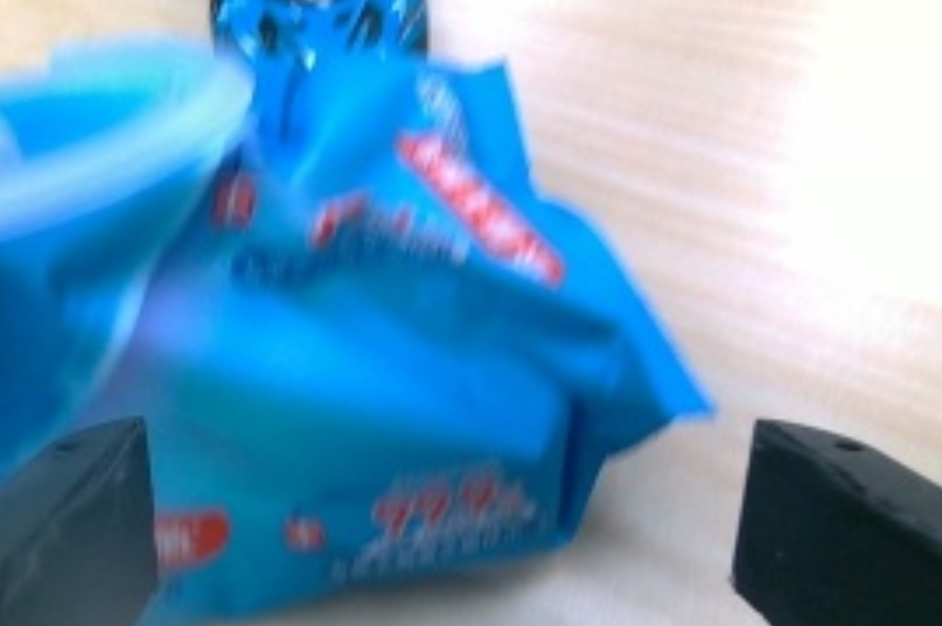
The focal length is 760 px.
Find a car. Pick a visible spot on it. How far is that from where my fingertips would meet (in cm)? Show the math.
Where the fingertips would meet: pixel (437, 456), depth ≈ 11.2 cm
Car: pixel (292, 33), depth ≈ 22.2 cm
Ahead = object depth − fingertip depth = 22.2 − 11.2 = 11.0 cm
Right of the fingertips ≈ -3.4 cm
Down from the fingertips ≈ -11.8 cm
Distance = √(ahead² + right² + down²) = √(11.0² + (-3.4)² + (-11.8)²) = 16.5 cm
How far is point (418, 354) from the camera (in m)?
0.12
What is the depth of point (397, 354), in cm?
12.0
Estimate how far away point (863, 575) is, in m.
0.07
